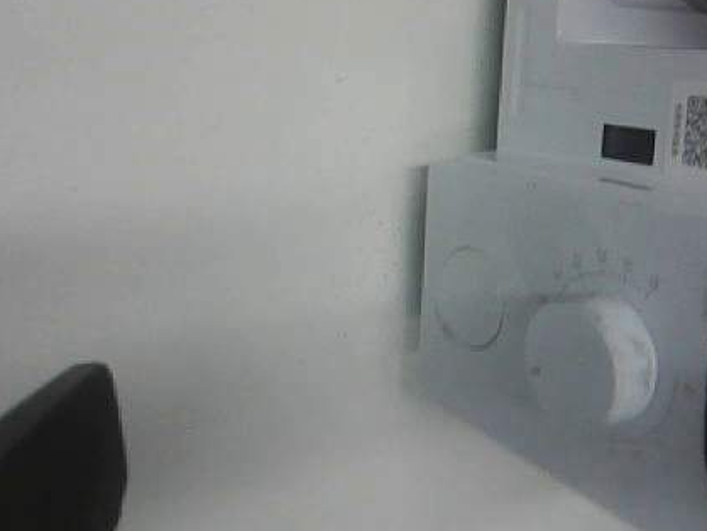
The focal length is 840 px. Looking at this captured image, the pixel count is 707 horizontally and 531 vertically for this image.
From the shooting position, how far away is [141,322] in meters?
0.260

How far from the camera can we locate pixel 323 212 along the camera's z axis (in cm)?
28.6

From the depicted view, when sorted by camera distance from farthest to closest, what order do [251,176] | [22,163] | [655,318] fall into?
[251,176], [22,163], [655,318]

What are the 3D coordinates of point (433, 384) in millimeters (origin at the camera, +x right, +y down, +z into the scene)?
(26, 38, 278)

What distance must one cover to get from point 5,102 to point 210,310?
0.285 ft

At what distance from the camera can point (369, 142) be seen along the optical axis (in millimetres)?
290

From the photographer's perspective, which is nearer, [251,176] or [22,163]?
[22,163]

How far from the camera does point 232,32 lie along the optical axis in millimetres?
253

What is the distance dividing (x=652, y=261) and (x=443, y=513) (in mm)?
184

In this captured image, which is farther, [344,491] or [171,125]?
[344,491]

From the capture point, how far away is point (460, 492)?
0.353m

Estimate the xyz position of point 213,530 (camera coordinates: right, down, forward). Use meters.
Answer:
(-0.045, 0.086, 0.293)

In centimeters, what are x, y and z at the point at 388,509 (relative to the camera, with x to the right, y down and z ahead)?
(1.4, 9.2, 33.2)

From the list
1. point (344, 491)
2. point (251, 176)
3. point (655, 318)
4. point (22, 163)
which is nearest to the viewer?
point (655, 318)

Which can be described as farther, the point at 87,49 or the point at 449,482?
the point at 449,482

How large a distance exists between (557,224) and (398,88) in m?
0.092

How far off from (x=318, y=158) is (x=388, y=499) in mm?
136

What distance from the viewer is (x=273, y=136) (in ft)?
0.882

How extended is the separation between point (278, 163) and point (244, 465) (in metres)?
0.102

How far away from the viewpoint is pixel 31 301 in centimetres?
24.1

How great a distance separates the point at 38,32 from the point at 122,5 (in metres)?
0.024

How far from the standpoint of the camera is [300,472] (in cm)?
30.7

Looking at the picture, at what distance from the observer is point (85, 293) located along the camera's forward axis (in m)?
0.249
